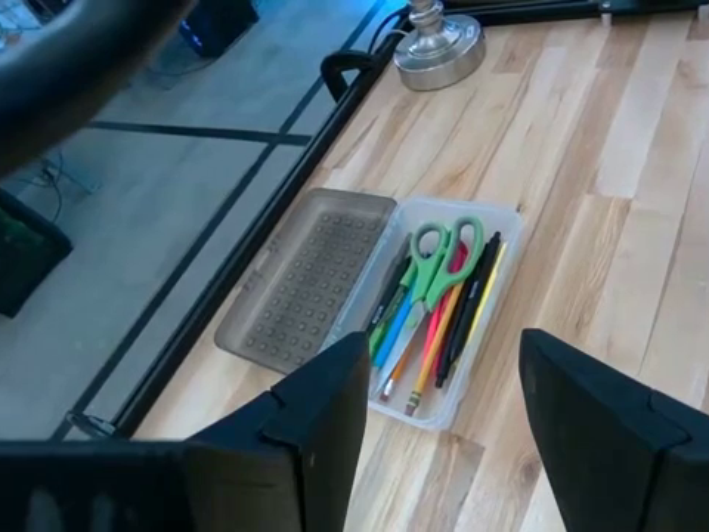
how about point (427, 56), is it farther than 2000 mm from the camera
no
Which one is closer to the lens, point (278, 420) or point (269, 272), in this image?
point (278, 420)
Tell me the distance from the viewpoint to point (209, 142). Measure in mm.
about 2746 mm
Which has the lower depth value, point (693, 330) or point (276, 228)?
point (693, 330)
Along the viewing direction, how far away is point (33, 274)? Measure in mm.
about 2598 mm
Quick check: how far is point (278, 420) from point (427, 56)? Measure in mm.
about 658 mm
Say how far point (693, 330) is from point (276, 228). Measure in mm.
about 465 mm
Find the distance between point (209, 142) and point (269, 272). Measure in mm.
about 2399 mm
